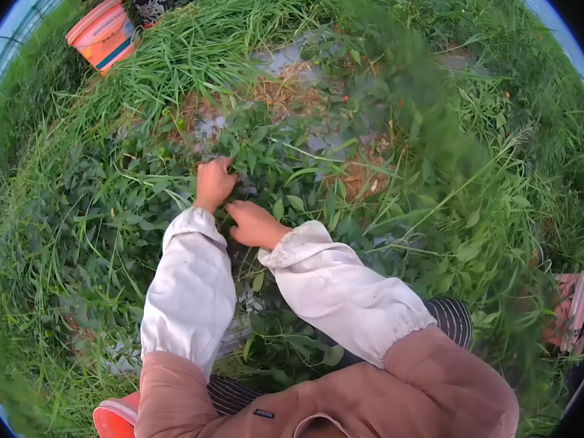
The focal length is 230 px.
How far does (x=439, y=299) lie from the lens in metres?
0.291

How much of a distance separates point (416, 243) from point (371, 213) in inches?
8.20

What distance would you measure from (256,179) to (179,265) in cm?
29.5

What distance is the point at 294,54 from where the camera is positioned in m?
0.665

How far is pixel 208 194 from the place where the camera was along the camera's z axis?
1.352 feet

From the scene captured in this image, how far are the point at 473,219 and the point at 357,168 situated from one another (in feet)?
1.190

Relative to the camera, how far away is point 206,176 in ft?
1.365

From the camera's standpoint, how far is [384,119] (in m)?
0.586

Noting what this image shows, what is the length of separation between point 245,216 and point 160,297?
0.210m

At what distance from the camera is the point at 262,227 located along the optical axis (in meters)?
0.394

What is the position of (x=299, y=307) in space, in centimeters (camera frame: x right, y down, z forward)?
(1.4, 14.4, 34.6)

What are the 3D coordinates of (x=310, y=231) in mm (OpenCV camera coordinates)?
(30, 20, 370)

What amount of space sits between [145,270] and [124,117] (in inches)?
21.38

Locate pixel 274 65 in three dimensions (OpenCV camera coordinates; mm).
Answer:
(-60, -568, 689)

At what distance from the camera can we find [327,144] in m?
0.602

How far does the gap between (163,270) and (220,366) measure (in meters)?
0.422

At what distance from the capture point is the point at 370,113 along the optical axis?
61.8 cm

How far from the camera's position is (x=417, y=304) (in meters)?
0.254
